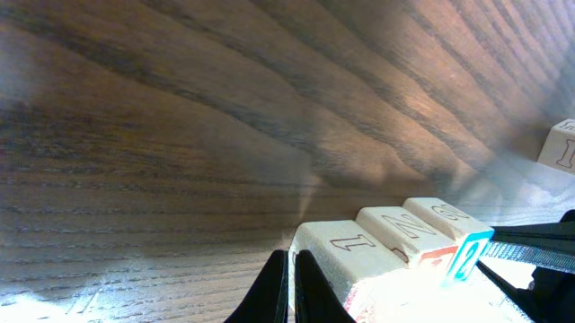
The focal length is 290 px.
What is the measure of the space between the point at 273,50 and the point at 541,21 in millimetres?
147

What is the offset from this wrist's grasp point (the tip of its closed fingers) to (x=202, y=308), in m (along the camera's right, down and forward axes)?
(-0.029, 0.016, 0.003)

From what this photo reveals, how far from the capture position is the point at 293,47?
3.03 inches

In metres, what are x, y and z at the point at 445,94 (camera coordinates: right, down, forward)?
(0.065, -0.028, 0.122)

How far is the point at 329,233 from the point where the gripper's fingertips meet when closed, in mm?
20

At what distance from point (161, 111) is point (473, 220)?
0.14 meters

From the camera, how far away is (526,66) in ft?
0.49

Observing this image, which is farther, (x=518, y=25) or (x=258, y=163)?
(x=518, y=25)

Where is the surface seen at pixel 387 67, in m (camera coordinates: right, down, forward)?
(0.033, -0.032, 0.098)

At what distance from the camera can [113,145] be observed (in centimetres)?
6.4

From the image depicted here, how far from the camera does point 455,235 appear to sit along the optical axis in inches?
4.64

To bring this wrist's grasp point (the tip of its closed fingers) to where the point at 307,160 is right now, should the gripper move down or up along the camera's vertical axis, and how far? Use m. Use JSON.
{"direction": "up", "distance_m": 0.034}

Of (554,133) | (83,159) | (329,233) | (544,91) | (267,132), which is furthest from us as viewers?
(554,133)

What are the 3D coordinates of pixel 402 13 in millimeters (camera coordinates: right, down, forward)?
(35, -47, 92)

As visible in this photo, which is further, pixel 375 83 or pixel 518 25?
pixel 518 25

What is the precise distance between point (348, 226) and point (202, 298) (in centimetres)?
5.9

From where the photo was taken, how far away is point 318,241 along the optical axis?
0.10 metres

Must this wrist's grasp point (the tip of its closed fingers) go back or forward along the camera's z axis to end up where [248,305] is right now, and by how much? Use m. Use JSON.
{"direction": "back", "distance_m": 0.035}

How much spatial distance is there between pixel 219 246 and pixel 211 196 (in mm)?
19

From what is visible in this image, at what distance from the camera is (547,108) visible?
0.623 feet

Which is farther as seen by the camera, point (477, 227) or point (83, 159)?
point (477, 227)

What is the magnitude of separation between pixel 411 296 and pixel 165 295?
0.09m

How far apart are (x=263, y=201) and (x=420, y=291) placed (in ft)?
0.24

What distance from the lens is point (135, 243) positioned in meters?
0.08

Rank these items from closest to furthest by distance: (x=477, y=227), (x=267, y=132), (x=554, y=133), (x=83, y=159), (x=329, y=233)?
(x=83, y=159)
(x=267, y=132)
(x=329, y=233)
(x=477, y=227)
(x=554, y=133)

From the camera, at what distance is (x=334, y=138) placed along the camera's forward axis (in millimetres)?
98

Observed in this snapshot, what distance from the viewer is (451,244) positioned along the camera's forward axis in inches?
4.47
